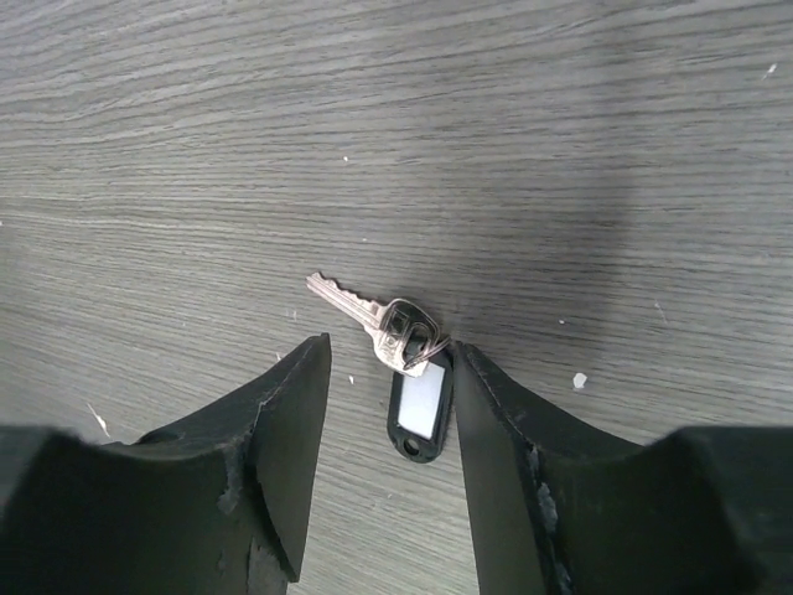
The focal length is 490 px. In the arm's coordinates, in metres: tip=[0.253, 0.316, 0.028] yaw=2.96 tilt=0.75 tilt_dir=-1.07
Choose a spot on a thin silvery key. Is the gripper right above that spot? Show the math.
Thin silvery key: pixel (403, 331)
Spot straight below the gripper: (406, 343)
Gap right in the picture ≈ -0.002 m
Gap up in the picture ≈ 0.004 m
Picture right, in the arm's axes = (cos(yaw), sin(yaw)) = (cos(2.96), sin(2.96)) = (-0.984, 0.181)
Picture up, in the arm's axes = (-sin(yaw), cos(yaw)) = (-0.181, -0.984)
Move = gap right × picture right + gap up × picture up = -0.002 × (-0.984, 0.181) + 0.004 × (-0.181, -0.984) = (0.001, -0.004) m
Target = tip + move = (0.253, 0.316) + (0.001, -0.004) = (0.254, 0.312) m
Distance to move = √(0.001² + (-0.004)²) = 0.004 m
Lined up (within 0.02 m)? 0.004 < 0.02, so yes
